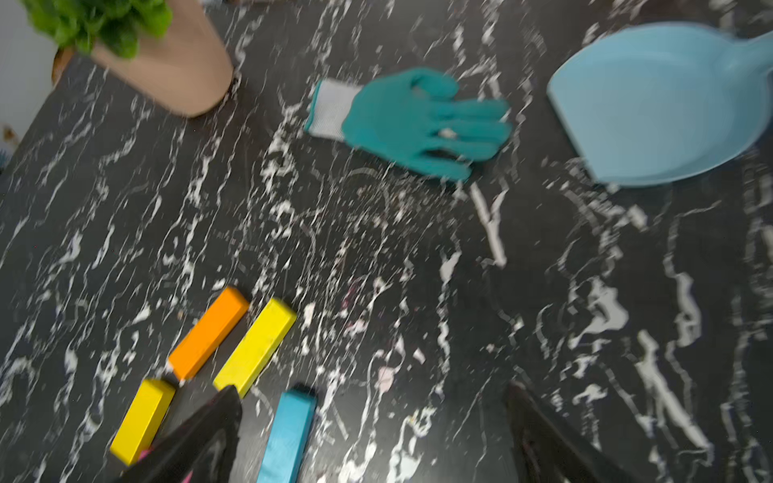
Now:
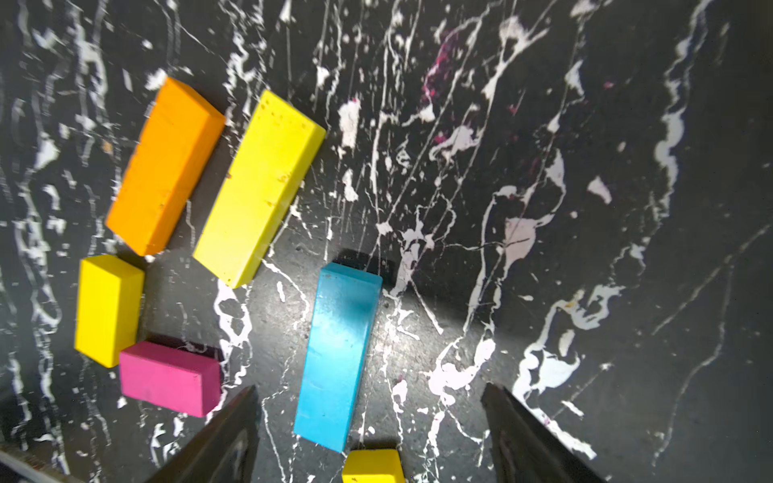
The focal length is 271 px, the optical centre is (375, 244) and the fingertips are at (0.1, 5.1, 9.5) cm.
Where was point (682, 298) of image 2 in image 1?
[463, 416]
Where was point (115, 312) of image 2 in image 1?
[150, 418]
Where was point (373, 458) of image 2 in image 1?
out of view
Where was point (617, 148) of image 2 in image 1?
[423, 336]
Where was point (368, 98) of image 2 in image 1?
[318, 304]
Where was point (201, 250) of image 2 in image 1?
[219, 378]
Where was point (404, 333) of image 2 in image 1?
[326, 439]
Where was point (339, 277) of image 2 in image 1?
[293, 398]
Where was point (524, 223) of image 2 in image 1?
[388, 371]
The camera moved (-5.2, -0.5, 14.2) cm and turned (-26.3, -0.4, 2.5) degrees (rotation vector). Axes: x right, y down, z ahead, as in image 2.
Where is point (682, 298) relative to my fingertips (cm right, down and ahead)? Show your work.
In image 1: (463, 416)
Lens distortion: small
Corrected for the turn = (463, 416) rotated by (26.3, 0.4, -2.5) degrees = (456, 270)
Shift in x = 456 − 682 = -226 px
Pixels from centre = 456 − 375 = 81 px
Depth = (focal length × move right − pixels from centre × move ahead) ÷ shift = (271 × (-5.2) − 81 × 14.2) ÷ (-226) = (-1409.2 − 1150.2) ÷ (-226) = -2559.4 ÷ (-226) = 11.3 cm
Right of the camera ≈ 12.9 cm
Down from the camera ≈ 2.1 cm
From the fingertips = (right, down, depth) − fingertips = (12.9, 2.1, 11.3) − (0.1, 5.1, 9.5) = (12.8, -3.0, 1.8) cm
If I closed now, would that point be between the fingertips? no
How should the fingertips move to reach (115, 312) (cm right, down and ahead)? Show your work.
In image 1: (150, 418)
Lens distortion: small, but non-square pixels can throw off triangulation
Depth by eye ≈ 16.5 cm
Right of the camera ≈ -15.8 cm
Down from the camera ≈ 3.9 cm
From the fingertips = (right, down, depth) − fingertips = (-15.8, 3.9, 16.5) − (0.1, 5.1, 9.5) = (-15.9, -1.2, 7.0) cm
If I closed now, would that point be between the fingertips? no
